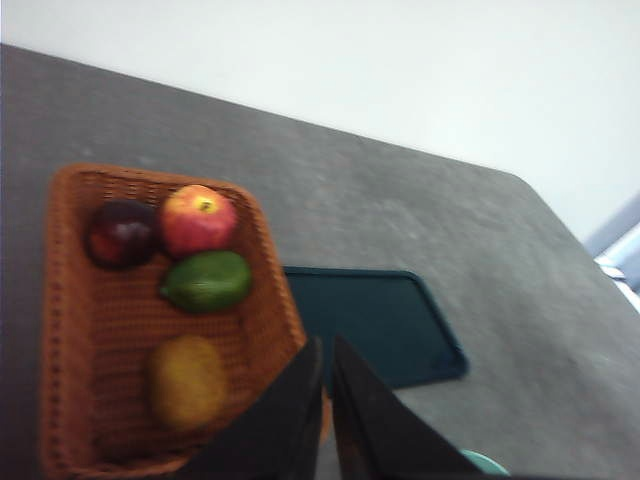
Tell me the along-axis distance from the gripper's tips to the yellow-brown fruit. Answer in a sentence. Depth-wise, along the approach, the yellow-brown fruit lies in front of the fingers by 6.5 inches.
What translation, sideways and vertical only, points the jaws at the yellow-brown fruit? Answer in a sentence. To aim the arm at the yellow-brown fruit, jog it 4.0 inches to the left and 5.5 inches down.
